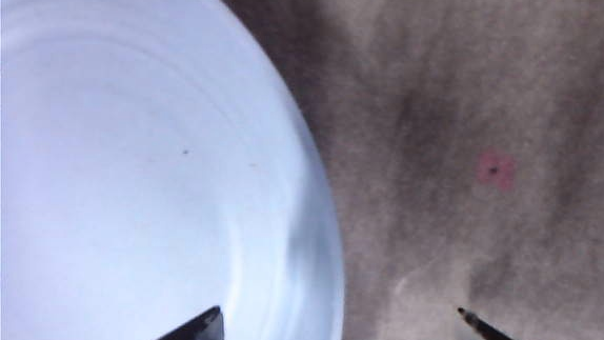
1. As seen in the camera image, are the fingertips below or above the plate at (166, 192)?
below
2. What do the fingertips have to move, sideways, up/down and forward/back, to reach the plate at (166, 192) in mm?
64 left; 22 up; 50 forward
